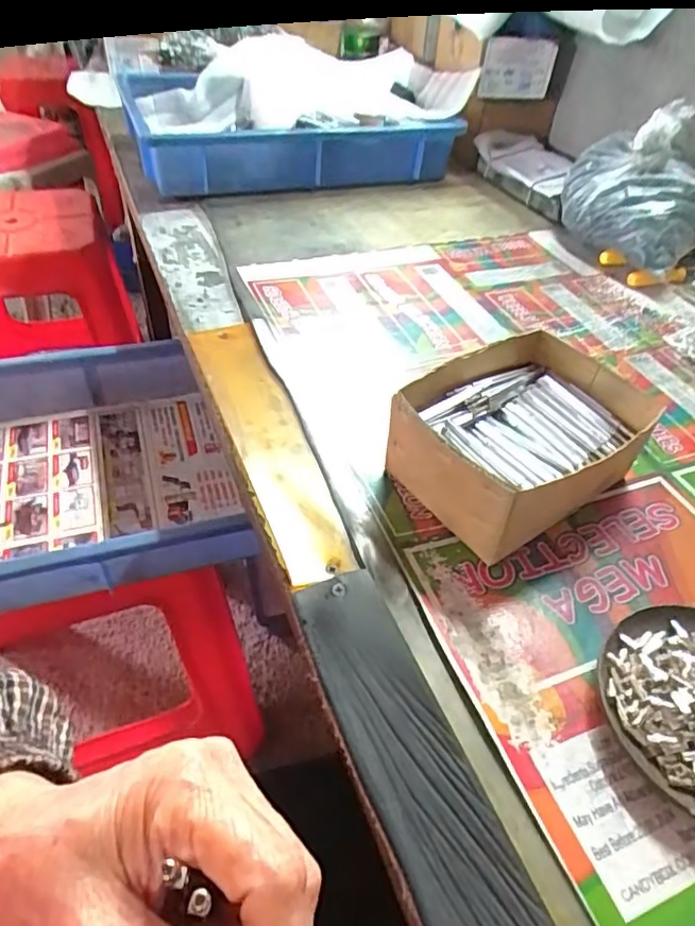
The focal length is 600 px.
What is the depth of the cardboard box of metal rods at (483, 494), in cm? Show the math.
Opposite edges: (416, 498), (613, 370)
True span: about 16.4 cm
Span in the image = sqrt((613 - 416)^2 + (498 - 370)^2) = 235 px
Distance = focal length * true span / span in the image = 600 * 16.4 / 235 = 41.9 cm
